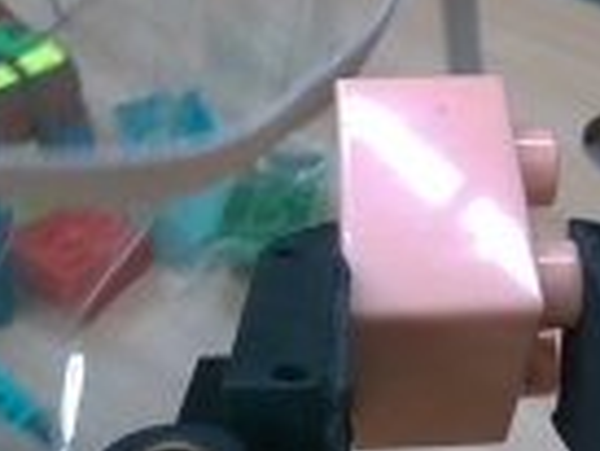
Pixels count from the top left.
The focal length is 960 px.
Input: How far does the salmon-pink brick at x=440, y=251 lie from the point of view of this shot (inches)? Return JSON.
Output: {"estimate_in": 3.8}
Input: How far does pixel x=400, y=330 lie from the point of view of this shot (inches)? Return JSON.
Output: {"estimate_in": 3.6}
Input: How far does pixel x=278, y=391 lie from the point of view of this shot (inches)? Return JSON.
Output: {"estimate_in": 2.8}
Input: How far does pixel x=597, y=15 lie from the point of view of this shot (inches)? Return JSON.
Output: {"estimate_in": 17.5}
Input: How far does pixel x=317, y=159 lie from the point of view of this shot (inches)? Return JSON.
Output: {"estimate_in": 13.4}
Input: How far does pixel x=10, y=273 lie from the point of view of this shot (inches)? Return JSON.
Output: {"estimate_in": 12.5}
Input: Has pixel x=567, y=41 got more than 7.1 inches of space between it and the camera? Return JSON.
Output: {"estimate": true}
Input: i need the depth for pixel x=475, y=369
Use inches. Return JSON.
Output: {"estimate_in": 3.7}
